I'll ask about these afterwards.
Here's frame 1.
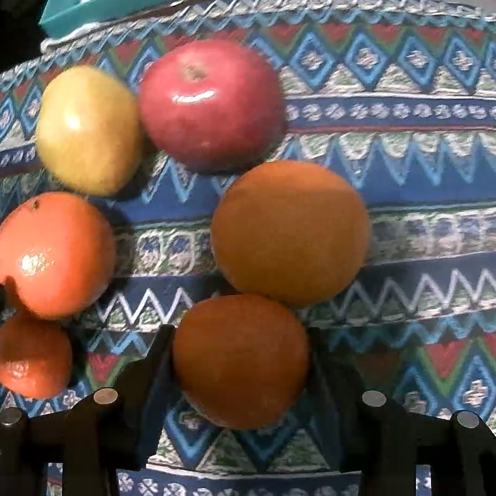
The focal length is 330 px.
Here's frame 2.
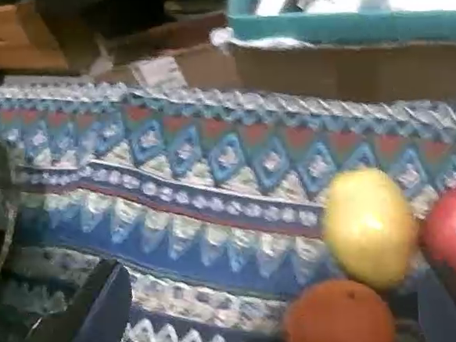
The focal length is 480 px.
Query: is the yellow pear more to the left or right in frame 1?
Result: Left.
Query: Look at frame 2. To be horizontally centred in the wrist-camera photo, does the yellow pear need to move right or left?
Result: Left.
